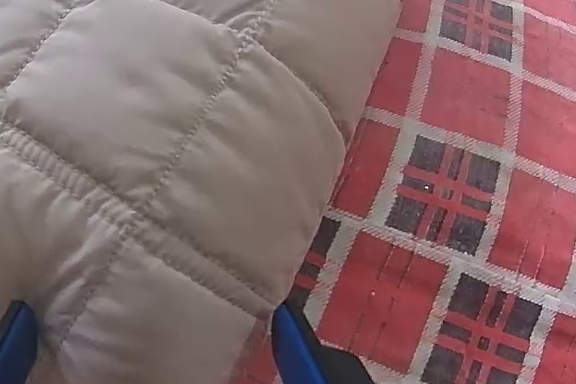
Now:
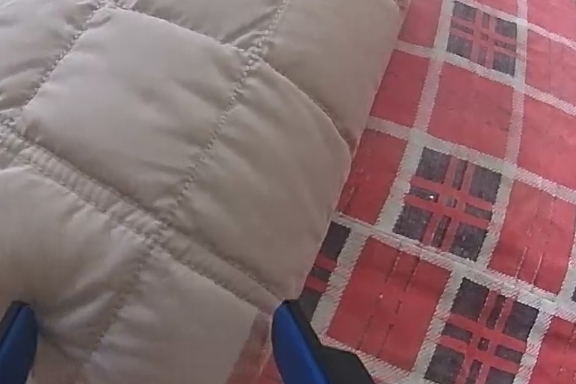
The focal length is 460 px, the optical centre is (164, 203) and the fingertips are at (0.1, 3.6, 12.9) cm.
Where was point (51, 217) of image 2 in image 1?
[30, 204]
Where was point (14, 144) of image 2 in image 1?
out of view
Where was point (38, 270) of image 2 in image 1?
[18, 260]
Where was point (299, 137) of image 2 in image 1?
[290, 125]
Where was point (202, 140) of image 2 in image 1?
[186, 125]
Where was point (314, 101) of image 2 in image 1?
[309, 87]
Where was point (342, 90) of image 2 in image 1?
[339, 77]
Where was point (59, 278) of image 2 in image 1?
[39, 269]
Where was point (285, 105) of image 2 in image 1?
[278, 90]
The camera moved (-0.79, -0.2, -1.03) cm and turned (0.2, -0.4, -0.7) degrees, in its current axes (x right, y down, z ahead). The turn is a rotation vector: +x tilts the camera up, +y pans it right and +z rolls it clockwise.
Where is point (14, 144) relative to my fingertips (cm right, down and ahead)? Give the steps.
In image 1: out of view, so can't triangulate
Depth: about 14.7 cm
Right of the camera: about -5.0 cm
Down from the camera: about -2.0 cm
From the fingertips = (right, down, depth) - fingertips = (-5.0, -2.0, 14.7) - (0.1, 3.6, 12.9) = (-5.1, -5.6, 1.8) cm
Between the fingers? no
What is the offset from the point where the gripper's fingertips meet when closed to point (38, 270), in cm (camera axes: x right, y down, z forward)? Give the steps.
In image 1: (18, 260)
Lens distortion: too large to triangulate
Depth: about 13.5 cm
Right of the camera: about -3.8 cm
Down from the camera: about 2.1 cm
From the fingertips = (right, down, depth) - fingertips = (-3.8, 2.1, 13.5) - (0.1, 3.6, 12.9) = (-3.9, -1.5, 0.6) cm
Between the fingers? maybe
